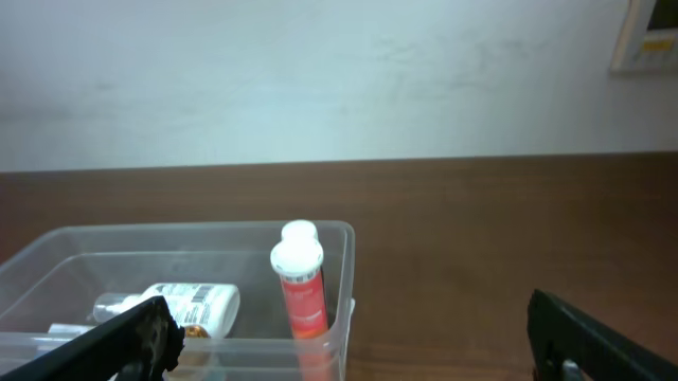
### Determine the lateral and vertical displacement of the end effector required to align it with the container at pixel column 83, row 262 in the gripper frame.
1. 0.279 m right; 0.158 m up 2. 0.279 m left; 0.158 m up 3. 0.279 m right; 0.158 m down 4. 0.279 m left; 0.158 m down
4. 0.279 m left; 0.158 m down

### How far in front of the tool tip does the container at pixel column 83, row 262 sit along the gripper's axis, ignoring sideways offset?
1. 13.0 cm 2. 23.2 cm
2. 23.2 cm

